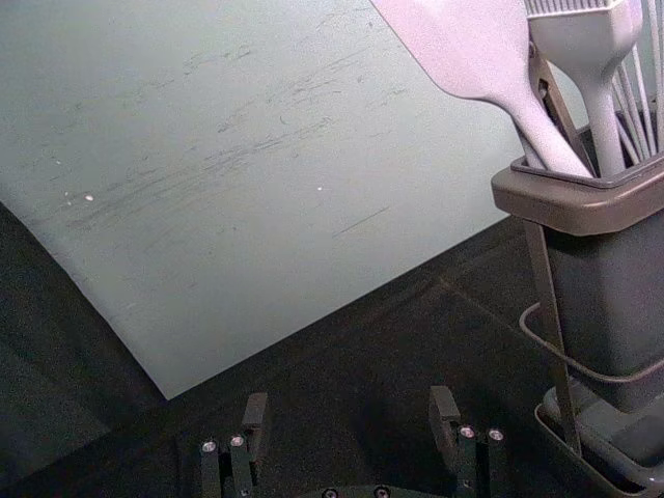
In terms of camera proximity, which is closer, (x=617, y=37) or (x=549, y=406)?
(x=617, y=37)

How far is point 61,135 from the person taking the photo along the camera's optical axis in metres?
0.539

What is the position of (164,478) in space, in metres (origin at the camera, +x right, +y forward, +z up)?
(-0.129, 0.309, -0.180)

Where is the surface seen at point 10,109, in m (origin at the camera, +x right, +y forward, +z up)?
(-0.409, 0.513, 0.169)

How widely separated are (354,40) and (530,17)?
554 mm

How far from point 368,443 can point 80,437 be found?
486 millimetres

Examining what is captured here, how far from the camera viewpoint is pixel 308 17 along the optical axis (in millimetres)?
598

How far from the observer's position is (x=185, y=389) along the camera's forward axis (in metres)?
0.707

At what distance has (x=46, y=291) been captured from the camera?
21.04 inches

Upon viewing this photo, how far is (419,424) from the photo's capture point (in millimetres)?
270

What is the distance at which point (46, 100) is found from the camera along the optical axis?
52.3 centimetres

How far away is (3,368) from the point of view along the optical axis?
0.501 meters

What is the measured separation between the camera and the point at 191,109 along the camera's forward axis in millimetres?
582

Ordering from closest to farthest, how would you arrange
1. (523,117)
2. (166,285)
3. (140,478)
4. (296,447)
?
(523,117) < (296,447) < (140,478) < (166,285)

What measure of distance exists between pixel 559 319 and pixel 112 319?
2.093 ft

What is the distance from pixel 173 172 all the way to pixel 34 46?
8.60 inches

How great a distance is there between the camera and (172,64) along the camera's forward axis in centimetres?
55.8

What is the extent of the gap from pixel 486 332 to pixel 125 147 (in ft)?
1.714

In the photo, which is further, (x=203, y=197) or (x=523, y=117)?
(x=203, y=197)

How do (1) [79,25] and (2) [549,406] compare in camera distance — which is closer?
(2) [549,406]

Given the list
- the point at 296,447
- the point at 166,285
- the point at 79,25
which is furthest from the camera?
the point at 166,285

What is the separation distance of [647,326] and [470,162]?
64.4 centimetres

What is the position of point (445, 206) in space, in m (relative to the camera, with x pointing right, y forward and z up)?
(0.213, 0.778, 0.068)
